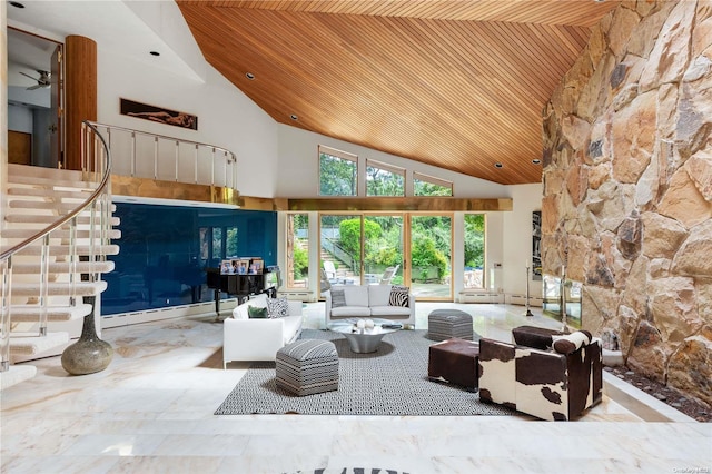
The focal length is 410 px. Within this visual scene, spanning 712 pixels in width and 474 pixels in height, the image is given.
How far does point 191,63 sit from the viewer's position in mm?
8375

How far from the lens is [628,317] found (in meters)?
4.76

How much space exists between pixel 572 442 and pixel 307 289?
870 cm

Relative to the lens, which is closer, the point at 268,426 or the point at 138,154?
the point at 268,426

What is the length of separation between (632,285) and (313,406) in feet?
12.6

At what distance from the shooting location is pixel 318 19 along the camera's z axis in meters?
5.69

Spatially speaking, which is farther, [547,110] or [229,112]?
[229,112]

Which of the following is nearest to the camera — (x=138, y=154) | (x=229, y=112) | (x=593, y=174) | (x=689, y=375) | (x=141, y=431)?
(x=141, y=431)

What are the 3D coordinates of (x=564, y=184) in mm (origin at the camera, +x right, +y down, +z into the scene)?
(3280, -831, 6383)

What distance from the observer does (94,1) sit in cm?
592

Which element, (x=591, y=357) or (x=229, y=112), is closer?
(x=591, y=357)

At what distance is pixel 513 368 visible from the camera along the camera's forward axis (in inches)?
156

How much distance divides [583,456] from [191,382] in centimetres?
415

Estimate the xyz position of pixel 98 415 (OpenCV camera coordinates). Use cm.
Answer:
(-241, 167, 379)

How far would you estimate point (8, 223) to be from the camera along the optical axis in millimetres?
4793

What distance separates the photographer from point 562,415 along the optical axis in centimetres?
367

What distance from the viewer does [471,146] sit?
8391mm

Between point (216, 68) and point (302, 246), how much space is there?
4832 millimetres

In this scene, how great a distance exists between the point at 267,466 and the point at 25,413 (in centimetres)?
251

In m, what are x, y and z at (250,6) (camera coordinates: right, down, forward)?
(-1.53, -3.37, 5.92)

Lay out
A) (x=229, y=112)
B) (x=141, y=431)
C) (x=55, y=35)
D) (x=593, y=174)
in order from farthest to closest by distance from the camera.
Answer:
(x=229, y=112), (x=55, y=35), (x=593, y=174), (x=141, y=431)

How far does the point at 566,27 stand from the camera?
5.08m

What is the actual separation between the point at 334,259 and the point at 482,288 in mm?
3975
